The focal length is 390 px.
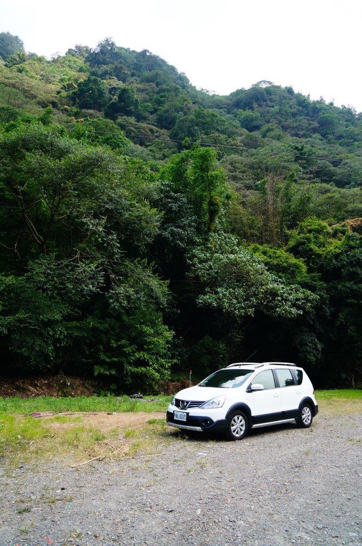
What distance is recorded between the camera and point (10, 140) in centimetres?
1410

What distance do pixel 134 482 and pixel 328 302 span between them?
1883 cm

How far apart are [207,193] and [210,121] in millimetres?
39620

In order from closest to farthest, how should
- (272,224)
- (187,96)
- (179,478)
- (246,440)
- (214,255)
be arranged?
1. (179,478)
2. (246,440)
3. (214,255)
4. (272,224)
5. (187,96)

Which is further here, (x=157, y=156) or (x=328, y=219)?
(x=157, y=156)

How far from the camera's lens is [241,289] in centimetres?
1811

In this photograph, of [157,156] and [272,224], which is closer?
[272,224]

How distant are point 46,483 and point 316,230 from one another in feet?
76.0

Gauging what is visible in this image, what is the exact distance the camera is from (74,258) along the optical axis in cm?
1479

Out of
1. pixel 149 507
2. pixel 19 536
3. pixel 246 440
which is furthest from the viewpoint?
pixel 246 440

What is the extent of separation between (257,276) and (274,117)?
65.0 m

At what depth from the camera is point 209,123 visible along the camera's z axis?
184ft

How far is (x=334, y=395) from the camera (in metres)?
17.6

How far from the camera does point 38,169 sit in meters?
13.5

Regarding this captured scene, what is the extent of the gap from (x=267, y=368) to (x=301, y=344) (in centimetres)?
1350

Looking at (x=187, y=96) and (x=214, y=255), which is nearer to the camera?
(x=214, y=255)

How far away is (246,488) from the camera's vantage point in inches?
189

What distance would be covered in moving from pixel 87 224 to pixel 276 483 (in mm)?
11857

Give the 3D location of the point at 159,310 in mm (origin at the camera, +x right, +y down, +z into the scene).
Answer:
(-1054, 1832, 19328)

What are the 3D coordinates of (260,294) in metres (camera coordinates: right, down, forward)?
(3.77, 1.02, 18.42)

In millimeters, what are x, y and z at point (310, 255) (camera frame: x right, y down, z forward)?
(7599, -1052, 23031)

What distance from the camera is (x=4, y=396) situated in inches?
488

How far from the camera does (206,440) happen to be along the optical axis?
7250 millimetres
